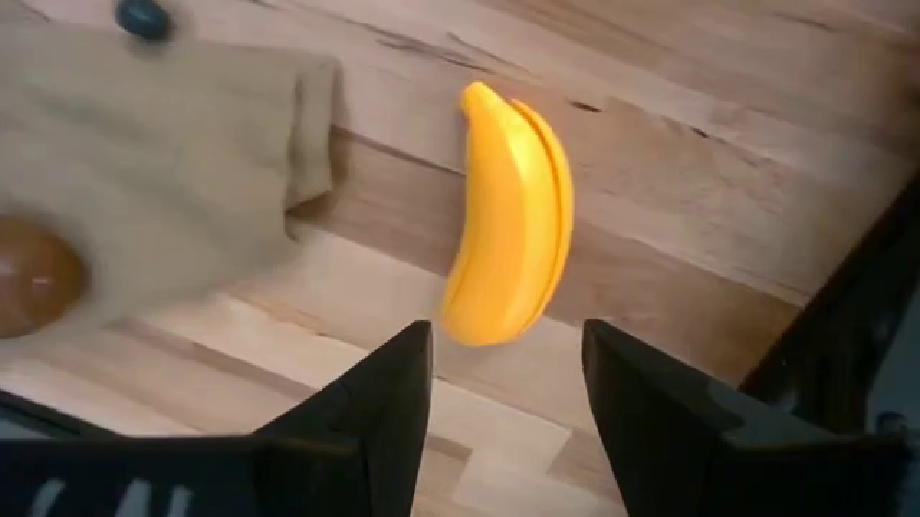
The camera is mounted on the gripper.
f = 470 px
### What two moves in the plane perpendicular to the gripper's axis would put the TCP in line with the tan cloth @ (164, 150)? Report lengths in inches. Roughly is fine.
left 5in, then up 1in

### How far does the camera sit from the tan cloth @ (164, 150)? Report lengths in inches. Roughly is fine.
7in

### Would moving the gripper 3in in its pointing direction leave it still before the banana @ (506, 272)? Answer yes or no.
no

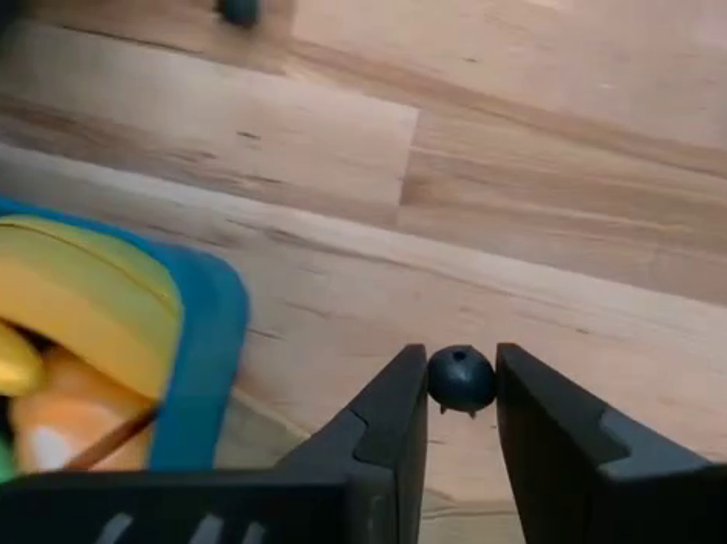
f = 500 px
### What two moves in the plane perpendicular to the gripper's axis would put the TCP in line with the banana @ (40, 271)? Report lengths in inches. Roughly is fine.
left 5in, then up 0in

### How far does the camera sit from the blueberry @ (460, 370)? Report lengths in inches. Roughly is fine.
4in

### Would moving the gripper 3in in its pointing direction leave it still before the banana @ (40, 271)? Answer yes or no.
no

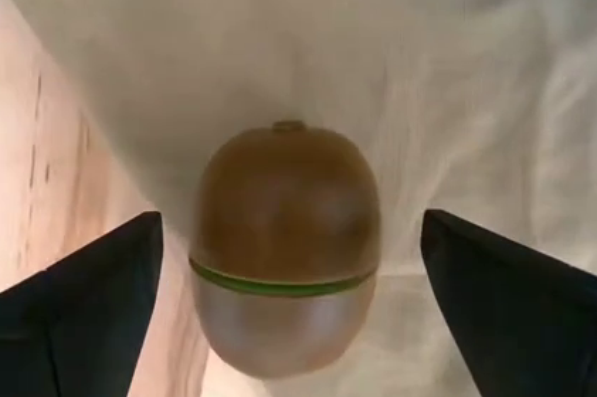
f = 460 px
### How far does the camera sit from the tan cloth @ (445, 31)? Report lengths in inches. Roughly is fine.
5in

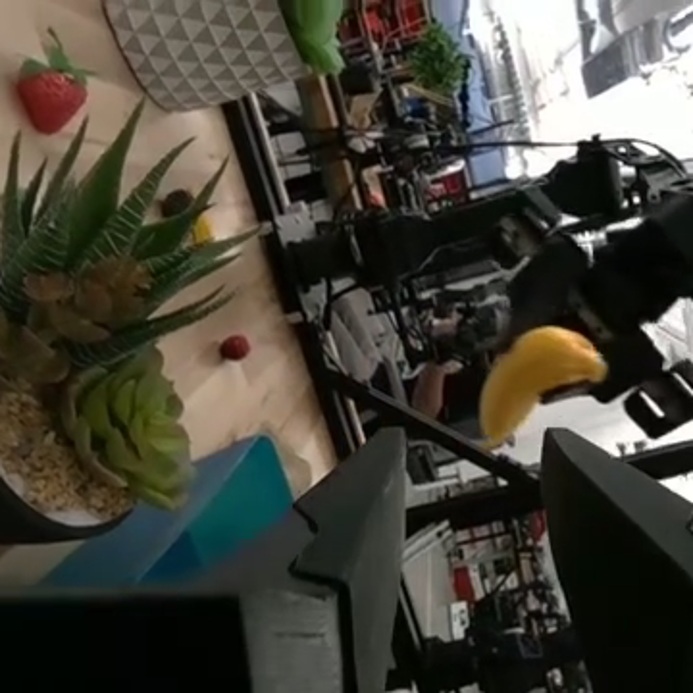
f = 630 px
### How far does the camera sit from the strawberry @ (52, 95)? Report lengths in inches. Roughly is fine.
13in

